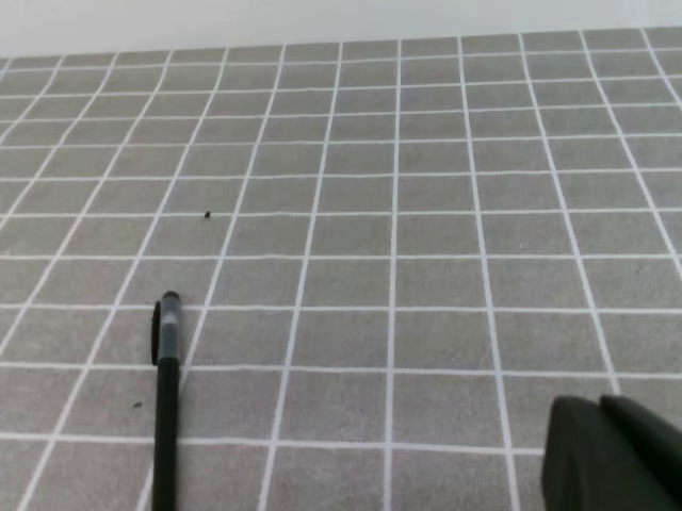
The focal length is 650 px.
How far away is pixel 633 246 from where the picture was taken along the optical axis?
0.362 meters

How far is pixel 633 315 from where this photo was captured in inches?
12.78

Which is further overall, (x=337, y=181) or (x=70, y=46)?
(x=70, y=46)

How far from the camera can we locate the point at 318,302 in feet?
1.101

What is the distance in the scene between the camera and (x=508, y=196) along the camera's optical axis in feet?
1.301

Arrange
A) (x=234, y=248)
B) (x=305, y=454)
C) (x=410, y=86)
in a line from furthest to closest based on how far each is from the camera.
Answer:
(x=410, y=86) → (x=234, y=248) → (x=305, y=454)

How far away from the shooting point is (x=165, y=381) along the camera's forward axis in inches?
11.69

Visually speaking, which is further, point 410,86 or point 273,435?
point 410,86

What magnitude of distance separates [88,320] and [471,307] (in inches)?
7.78

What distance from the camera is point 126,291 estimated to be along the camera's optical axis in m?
0.352

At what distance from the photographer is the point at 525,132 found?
447mm

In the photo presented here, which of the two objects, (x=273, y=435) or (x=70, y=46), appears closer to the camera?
(x=273, y=435)

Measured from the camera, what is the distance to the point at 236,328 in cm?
32.4

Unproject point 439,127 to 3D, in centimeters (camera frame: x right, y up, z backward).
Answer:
(7.7, 10.3, -45.5)

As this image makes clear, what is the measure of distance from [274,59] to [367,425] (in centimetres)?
36.1

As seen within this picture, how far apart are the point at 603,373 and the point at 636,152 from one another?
19.2 cm

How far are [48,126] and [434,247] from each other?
0.302m

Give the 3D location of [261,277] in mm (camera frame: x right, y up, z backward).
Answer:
(-37, -2, -351)

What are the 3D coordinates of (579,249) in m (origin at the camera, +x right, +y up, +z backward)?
(0.138, 0.014, -0.361)

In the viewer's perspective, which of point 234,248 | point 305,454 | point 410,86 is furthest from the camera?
point 410,86

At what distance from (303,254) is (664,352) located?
0.615 ft

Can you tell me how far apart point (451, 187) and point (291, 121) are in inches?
5.24

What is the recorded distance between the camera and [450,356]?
12.18 inches
